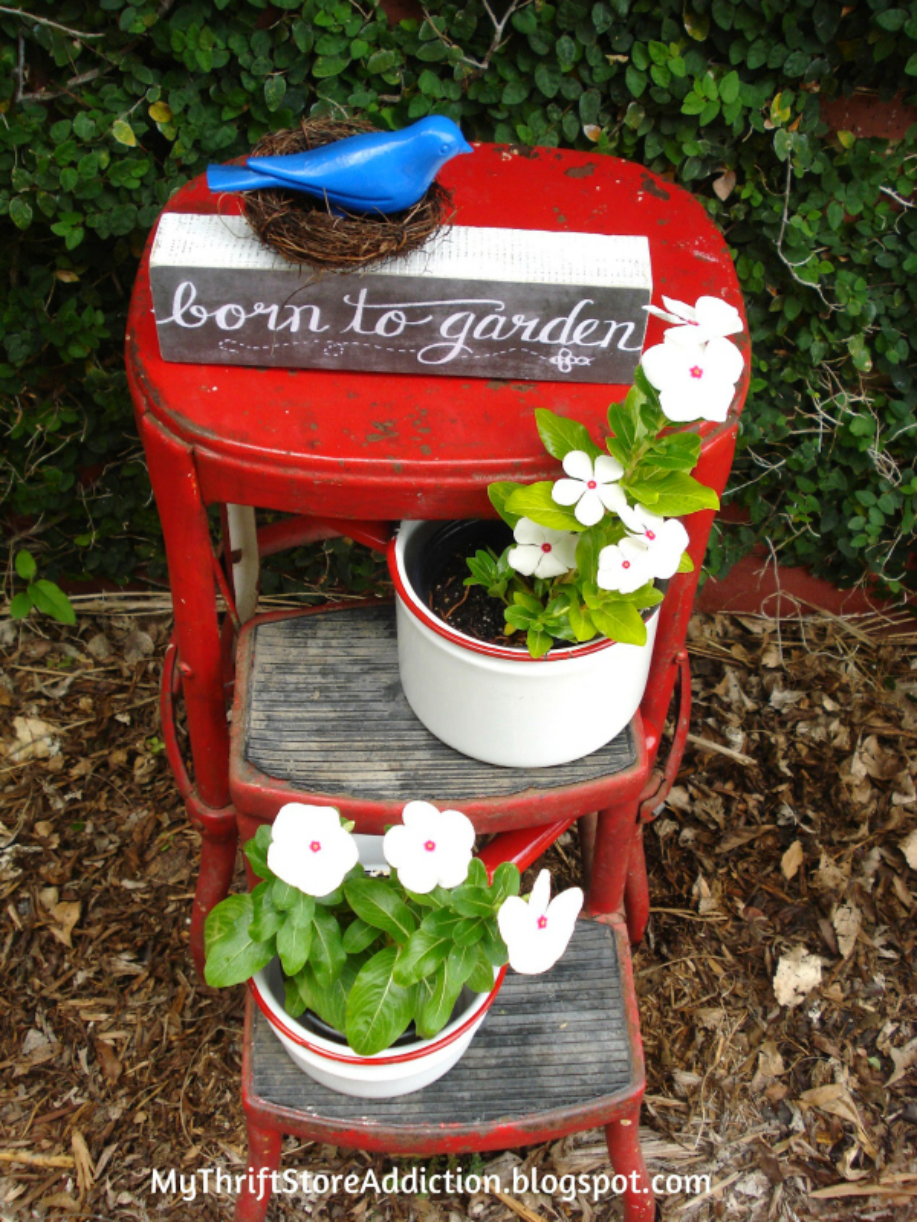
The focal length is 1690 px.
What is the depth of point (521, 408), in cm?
108.9
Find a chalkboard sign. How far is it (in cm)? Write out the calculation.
Location: (407, 306)
Edges: (155, 297), (645, 315)
Apparent span = √((645 - 155)² + (315 - 297)²) = 490 px
True span ≈ 31.0 cm
Distance = focal length × true span / apparent span = 1690 × 31.0 / 490 = 106.9 cm
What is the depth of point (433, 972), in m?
1.081
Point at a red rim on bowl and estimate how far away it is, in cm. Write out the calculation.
Location: (376, 1059)
Edges: (272, 1025), (492, 1004)
Apparent span = √((492 - 272)² + (1025 - 1004)²) = 221 px
True span ≈ 15.0 cm
Distance = focal length × true span / apparent span = 1690 × 15.0 / 221 = 114.7 cm
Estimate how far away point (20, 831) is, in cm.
160.1
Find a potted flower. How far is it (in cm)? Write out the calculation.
Location: (564, 567)
Edges: (454, 746), (729, 306)
Apparent span = √((729 - 454)² + (746 - 306)²) = 519 px
True span ≈ 32.6 cm
Distance = focal length × true span / apparent span = 1690 × 32.6 / 519 = 106.2 cm
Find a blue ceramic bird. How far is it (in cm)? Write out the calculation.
Location: (356, 167)
Edges: (210, 185), (469, 151)
Apparent span = √((469 - 210)² + (185 - 151)²) = 261 px
True span ≈ 16.2 cm
Distance = focal length × true span / apparent span = 1690 × 16.2 / 261 = 104.9 cm
